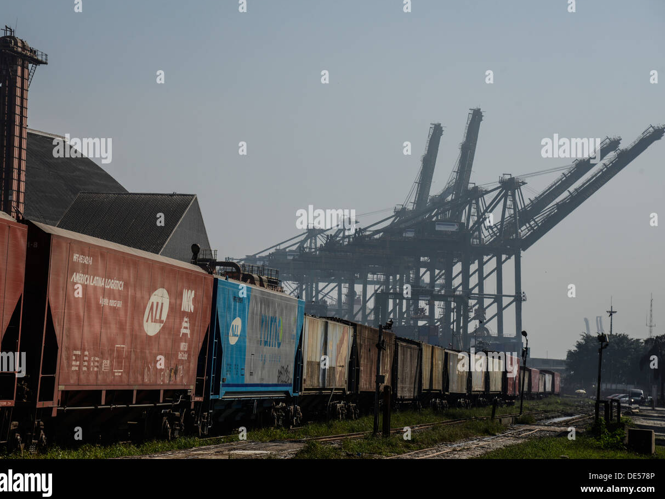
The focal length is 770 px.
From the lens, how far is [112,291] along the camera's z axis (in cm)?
1614

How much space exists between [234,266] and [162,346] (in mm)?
11350

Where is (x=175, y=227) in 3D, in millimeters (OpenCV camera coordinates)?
(-11044, -1525, 54303)

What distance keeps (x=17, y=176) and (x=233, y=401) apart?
39.9 meters

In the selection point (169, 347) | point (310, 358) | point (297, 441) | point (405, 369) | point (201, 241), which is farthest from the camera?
point (201, 241)

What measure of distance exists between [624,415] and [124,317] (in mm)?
46137

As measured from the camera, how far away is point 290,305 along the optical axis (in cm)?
2683

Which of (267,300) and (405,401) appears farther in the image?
(405,401)

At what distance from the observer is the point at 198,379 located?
2097 cm

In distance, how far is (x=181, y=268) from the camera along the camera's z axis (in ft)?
62.6

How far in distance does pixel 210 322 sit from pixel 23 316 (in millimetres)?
7244

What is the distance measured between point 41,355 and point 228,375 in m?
8.51

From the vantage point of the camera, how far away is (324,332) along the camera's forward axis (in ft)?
98.2

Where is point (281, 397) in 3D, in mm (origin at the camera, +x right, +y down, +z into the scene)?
(-1755, 5102, 26591)

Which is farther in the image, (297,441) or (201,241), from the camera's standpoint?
(201,241)

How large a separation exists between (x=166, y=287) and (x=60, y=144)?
205ft

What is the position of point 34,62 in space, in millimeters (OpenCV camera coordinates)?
(-22339, -14006, 57698)

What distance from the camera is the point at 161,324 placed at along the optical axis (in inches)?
713

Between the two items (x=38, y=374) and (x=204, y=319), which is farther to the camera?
(x=204, y=319)

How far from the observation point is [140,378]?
1748cm

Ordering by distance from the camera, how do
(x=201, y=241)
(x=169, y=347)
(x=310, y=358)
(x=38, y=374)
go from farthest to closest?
(x=201, y=241)
(x=310, y=358)
(x=169, y=347)
(x=38, y=374)

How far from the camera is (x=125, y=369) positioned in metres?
16.8

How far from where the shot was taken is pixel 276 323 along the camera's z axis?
2554cm
